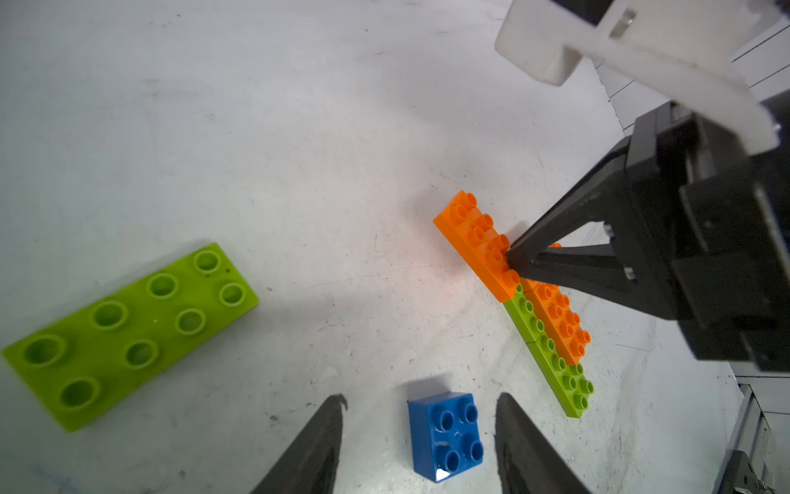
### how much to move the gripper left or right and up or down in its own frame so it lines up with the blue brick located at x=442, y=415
The sideways and vertical offset from the gripper's axis to the blue brick located at x=442, y=415 is 1.9 cm right and 4.3 cm down.

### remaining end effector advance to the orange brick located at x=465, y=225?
9.2 cm forward.

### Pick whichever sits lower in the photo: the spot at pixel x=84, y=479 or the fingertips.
In the photo, the spot at pixel x=84, y=479 appears lower than the fingertips.

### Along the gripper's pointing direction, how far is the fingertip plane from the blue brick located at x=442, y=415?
2.4 cm ahead.

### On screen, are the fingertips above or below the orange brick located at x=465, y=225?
In the picture, the fingertips are below the orange brick located at x=465, y=225.

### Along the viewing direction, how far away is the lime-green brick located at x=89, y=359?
9.0 cm.

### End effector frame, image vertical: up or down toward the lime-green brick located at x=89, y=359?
Shift up, then it points at the lime-green brick located at x=89, y=359.

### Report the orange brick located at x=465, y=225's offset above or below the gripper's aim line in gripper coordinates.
The gripper's vertical error to the orange brick located at x=465, y=225, expressed in its own frame, is 2.4 cm up.

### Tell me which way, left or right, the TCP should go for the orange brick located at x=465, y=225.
My answer: right.

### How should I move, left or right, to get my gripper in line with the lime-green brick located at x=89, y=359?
My answer: left.

